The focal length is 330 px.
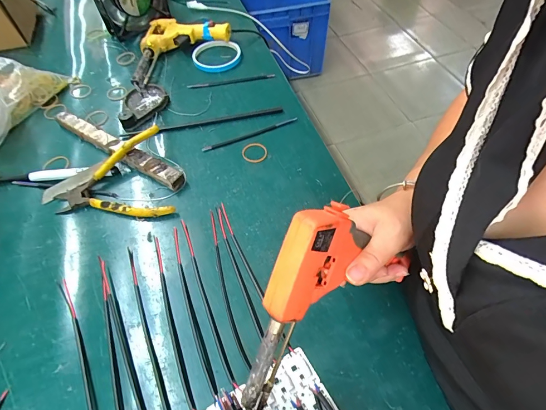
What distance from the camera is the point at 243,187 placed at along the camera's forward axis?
421 millimetres

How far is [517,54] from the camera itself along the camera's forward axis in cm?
18.2

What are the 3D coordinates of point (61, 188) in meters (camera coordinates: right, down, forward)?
(-0.267, -0.021, 0.412)

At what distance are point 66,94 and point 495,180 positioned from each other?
1.890ft

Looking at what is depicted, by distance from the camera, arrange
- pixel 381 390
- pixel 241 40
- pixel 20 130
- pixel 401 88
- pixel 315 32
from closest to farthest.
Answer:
1. pixel 381 390
2. pixel 20 130
3. pixel 241 40
4. pixel 315 32
5. pixel 401 88

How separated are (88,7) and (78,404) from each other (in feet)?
2.230

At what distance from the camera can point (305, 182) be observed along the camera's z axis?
42.0cm

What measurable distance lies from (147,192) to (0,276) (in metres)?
0.179

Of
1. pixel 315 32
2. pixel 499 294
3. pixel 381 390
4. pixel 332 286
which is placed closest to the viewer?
pixel 499 294

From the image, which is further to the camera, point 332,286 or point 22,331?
point 22,331

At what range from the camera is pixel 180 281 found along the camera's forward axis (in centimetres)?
35.1

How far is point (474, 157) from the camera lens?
0.191 m

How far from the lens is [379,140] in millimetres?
1450

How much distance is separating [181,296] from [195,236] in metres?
0.071

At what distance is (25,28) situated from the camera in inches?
23.81

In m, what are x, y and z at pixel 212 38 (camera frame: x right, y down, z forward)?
(-0.108, -0.298, 0.586)

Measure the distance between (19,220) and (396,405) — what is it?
45.6 cm

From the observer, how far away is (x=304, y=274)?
0.779ft

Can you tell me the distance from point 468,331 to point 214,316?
0.231m

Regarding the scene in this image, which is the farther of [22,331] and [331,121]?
[331,121]

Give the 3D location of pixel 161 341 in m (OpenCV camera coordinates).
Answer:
(-0.109, 0.134, 0.320)

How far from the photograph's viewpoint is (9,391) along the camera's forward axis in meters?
0.297

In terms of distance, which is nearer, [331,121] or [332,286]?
[332,286]
